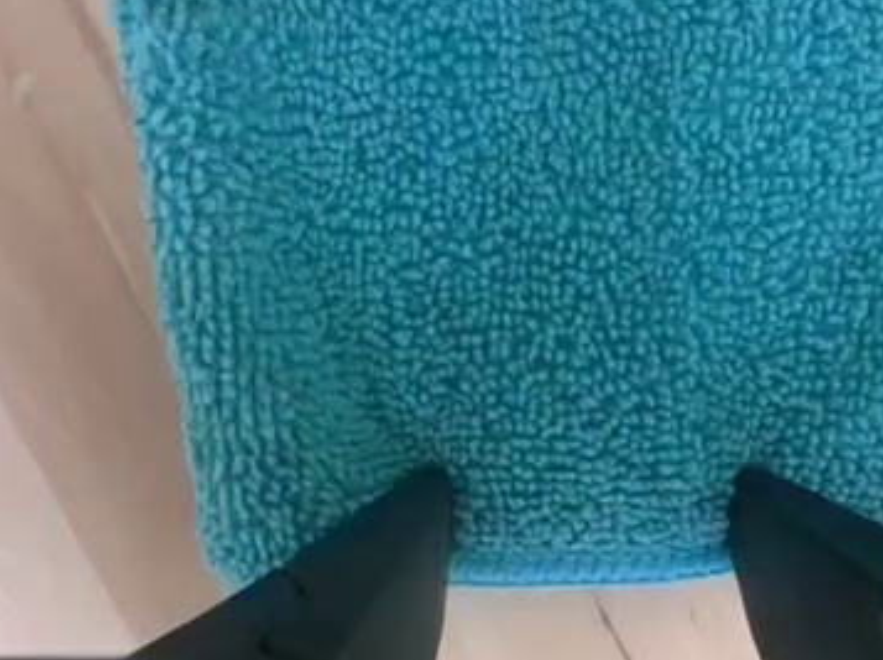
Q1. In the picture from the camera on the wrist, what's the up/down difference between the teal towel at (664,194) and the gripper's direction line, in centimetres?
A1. up: 4.0

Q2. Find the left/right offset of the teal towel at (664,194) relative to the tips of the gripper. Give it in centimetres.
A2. right: 0.8

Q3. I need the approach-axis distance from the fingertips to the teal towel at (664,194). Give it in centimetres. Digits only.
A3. 0.5

